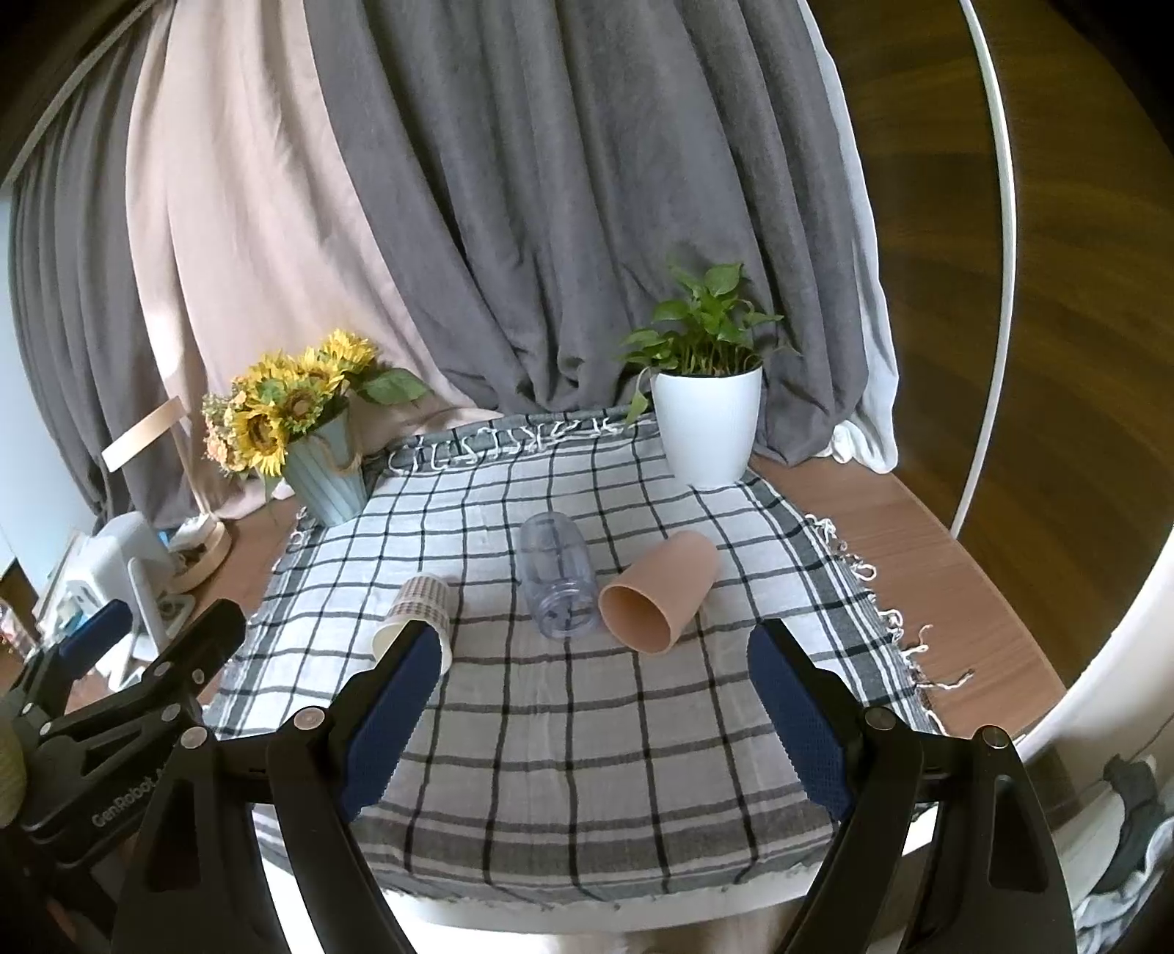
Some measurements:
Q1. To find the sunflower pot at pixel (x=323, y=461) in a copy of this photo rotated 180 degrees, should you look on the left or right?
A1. Right

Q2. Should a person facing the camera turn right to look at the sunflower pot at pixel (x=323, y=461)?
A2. Yes

